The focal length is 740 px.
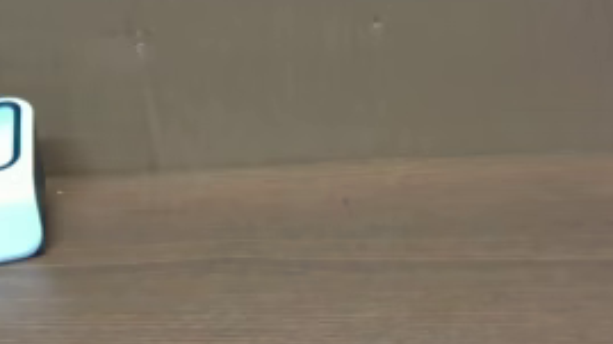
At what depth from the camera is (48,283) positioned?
48.3cm

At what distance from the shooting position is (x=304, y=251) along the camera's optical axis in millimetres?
503

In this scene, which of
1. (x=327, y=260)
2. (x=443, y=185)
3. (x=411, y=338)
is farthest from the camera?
(x=443, y=185)

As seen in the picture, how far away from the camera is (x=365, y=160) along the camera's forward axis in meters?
0.637

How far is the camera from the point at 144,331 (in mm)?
428

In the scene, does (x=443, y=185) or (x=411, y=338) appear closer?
(x=411, y=338)

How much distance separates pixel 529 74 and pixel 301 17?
18.1 centimetres

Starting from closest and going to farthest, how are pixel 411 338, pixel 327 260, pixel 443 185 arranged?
1. pixel 411 338
2. pixel 327 260
3. pixel 443 185

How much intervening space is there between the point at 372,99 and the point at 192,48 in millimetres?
152

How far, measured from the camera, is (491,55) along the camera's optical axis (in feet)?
1.956

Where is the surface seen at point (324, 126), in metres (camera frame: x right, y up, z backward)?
(0.013, 0.038, -0.626)

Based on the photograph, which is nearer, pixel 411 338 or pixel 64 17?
pixel 411 338

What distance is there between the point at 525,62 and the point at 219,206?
26.0 cm

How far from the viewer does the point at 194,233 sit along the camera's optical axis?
53.7 cm

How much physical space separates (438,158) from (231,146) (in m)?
0.173

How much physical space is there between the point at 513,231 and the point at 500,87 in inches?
5.57

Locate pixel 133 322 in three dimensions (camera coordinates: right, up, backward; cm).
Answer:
(-10.6, -9.2, -43.9)

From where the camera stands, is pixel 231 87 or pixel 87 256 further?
pixel 231 87

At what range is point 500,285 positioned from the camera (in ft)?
1.491

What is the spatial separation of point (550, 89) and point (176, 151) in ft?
1.006

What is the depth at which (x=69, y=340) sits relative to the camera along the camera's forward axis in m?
0.424

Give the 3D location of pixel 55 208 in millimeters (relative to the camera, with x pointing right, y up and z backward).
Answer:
(-209, -30, -594)

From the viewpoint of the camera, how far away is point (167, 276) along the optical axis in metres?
0.484
